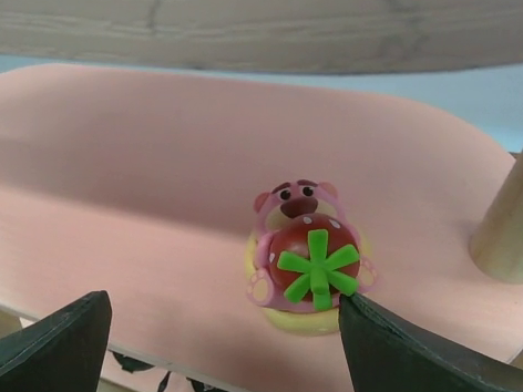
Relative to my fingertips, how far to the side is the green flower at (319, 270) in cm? Should be 3.1 cm right.
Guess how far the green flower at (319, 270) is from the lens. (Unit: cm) Approximately 13.9 cm.
